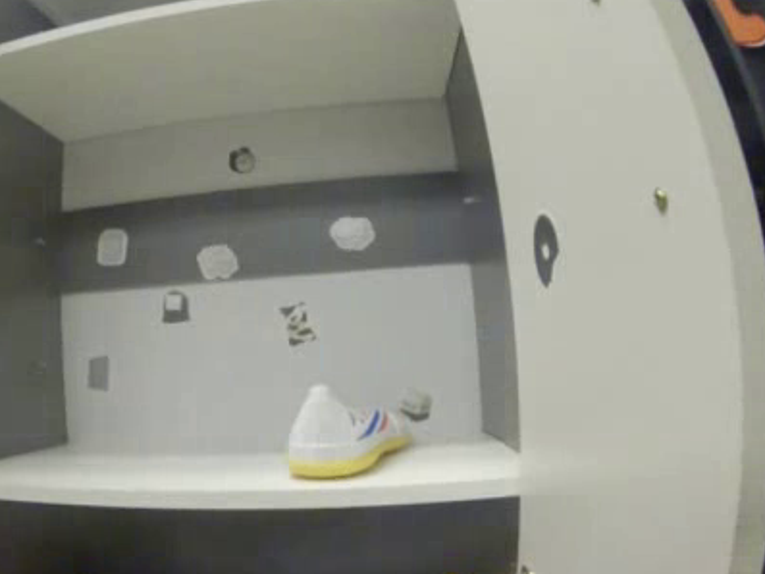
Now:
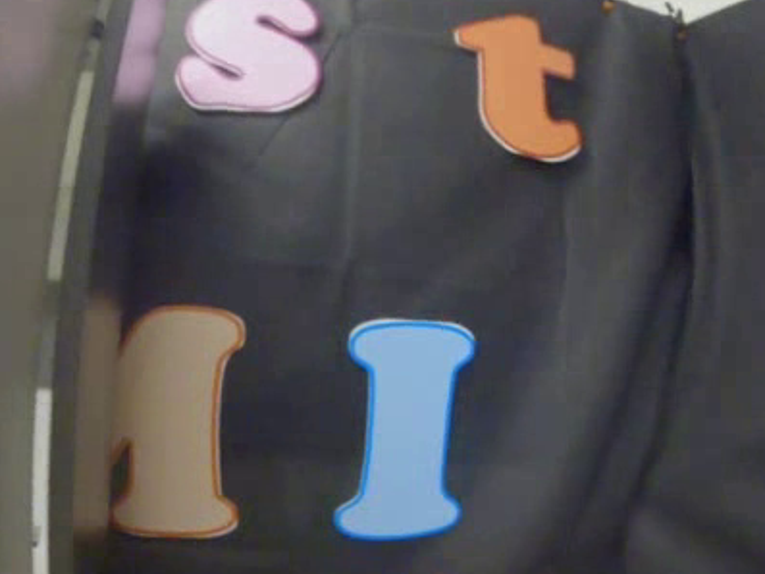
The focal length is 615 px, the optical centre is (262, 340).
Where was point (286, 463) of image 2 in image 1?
hidden
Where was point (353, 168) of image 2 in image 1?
hidden
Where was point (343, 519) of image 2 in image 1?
hidden
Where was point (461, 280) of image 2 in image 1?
hidden
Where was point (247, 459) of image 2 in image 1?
hidden
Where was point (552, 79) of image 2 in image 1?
out of view
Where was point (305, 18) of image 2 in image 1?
out of view
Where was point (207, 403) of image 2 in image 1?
hidden
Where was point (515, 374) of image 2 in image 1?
out of view
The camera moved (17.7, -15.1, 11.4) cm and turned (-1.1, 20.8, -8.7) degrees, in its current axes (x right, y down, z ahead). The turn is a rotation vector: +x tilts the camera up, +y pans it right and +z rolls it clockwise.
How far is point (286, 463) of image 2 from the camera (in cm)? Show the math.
In image 1: hidden, so can't triangulate
Estimated depth ≈ 74.8 cm
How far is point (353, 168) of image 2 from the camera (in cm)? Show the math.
In image 1: hidden, so can't triangulate
Estimated depth ≈ 77.2 cm
